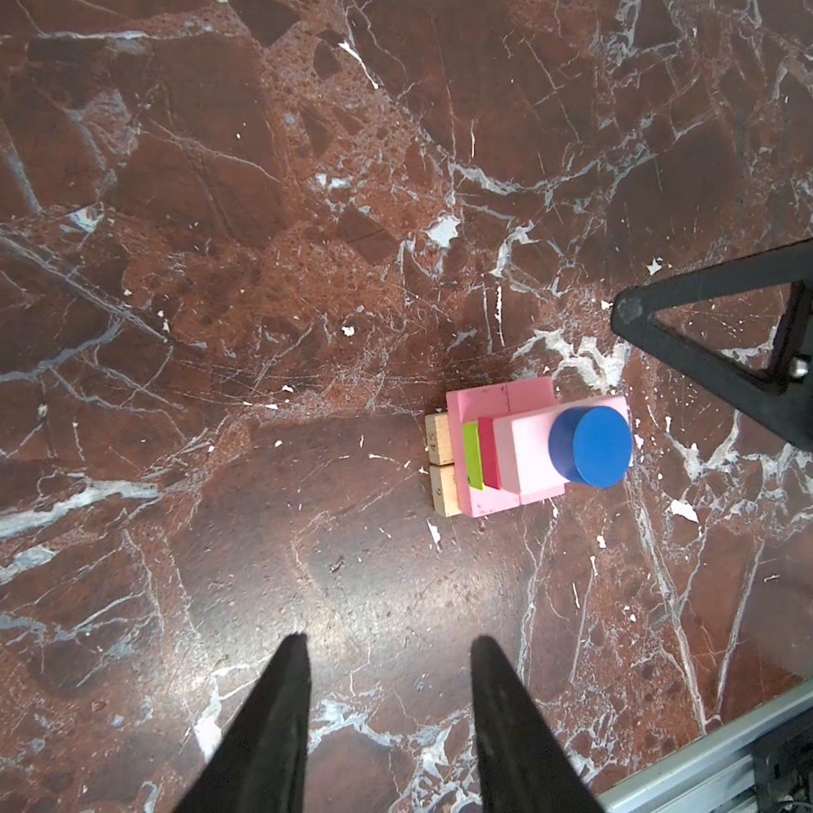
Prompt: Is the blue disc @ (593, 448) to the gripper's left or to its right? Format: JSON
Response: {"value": "right"}

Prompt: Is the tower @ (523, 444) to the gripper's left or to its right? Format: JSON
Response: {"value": "right"}

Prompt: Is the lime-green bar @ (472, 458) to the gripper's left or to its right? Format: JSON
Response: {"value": "right"}

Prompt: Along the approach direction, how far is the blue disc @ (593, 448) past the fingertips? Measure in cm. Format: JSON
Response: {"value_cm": 9.2}

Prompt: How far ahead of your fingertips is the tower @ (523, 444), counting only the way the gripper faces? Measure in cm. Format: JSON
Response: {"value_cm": 9.9}

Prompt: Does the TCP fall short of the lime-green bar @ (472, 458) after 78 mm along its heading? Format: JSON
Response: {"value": true}

